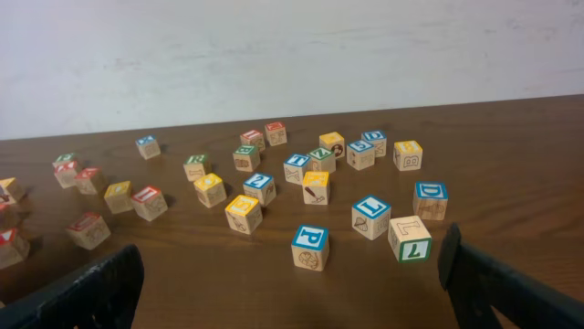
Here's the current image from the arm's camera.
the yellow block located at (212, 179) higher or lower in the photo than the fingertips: Higher.
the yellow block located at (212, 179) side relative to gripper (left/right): Left.
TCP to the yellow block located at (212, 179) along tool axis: 278 mm.
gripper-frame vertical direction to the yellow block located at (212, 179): Down.
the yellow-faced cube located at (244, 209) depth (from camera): 336 mm.
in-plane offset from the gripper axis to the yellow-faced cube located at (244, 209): Left 52 mm, then down 117 mm.
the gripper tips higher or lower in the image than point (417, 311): Higher.
